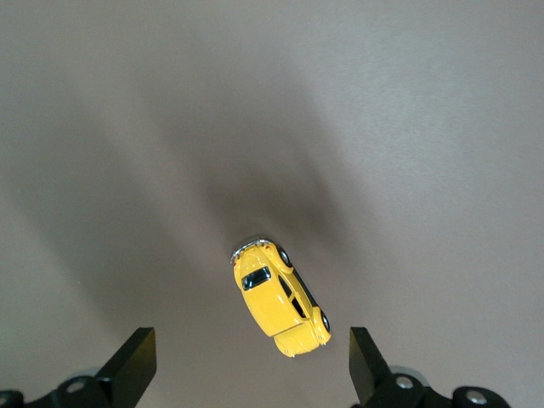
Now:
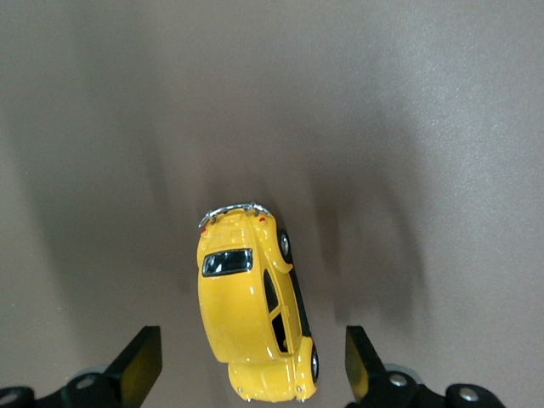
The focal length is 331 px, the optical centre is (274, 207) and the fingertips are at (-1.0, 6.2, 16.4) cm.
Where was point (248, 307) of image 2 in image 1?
[275, 300]
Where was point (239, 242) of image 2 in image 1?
[258, 265]
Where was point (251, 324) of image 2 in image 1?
[280, 309]
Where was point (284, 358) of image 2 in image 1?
[305, 321]
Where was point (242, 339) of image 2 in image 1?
[278, 319]
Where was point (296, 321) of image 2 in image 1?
[305, 299]
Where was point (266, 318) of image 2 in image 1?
[288, 302]
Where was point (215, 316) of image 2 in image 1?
[258, 311]
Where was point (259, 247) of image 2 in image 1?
[271, 263]
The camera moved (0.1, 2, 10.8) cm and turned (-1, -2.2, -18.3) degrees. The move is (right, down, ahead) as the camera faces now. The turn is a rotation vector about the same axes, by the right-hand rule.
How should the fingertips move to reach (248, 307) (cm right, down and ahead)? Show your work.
Match in image 1: (275, 300)
Lens distortion: small
Without the rotation = (275, 300) rotated by (1, 2.2, 18.3) degrees = (259, 291)
Shift in y = 291 - 307 = -16 px
Pixels from centre = 291 - 207 = 84 px
Depth = (focal length * move down - pixels from centre * move ahead) / shift = (331 * 2 - 84 * 10.8) / (-16) = (662 - 907.2) / (-16) = -245.2 / (-16) = 15.3 cm
Right of the camera = (x - centre x) * depth / focal length = (248 - 274) * 15.3 / 331 = -1.2 cm
Down from the camera = (y - centre y) * depth / focal length = (307 - 207) * 15.3 / 331 = 4.6 cm
Offset = (right, down, depth) - fingertips = (-1.2, 4.6, 15.3) - (-1.0, 6.2, 16.4) = (-0.2, -1.6, -1.1) cm
Would closing now pinch that exact spot? maybe
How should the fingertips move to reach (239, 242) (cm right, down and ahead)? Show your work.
Match in image 1: (258, 265)
Lens distortion: small
Without the rotation = (258, 265) rotated by (1, 2.2, 18.3) degrees = (254, 253)
Shift in x = 254 - 239 = 15 px
Pixels from centre = 254 - 274 = -20 px
Depth = (focal length * move right - pixels from centre * move ahead) / shift = (331 * 0.1 - (-20) * 10.8) / 15 = (33.1 - (-216)) / 15 = 249.1 / 15 = 16.6 cm
Right of the camera = (x - centre x) * depth / focal length = (239 - 274) * 16.6 / 331 = -1.8 cm
Down from the camera = (y - centre y) * depth / focal length = (242 - 207) * 16.6 / 331 = 1.8 cm
Offset = (right, down, depth) - fingertips = (-1.8, 1.8, 16.6) - (-1.0, 6.2, 16.4) = (-0.8, -4.4, 0.2) cm
Would closing now pinch that exact spot? no
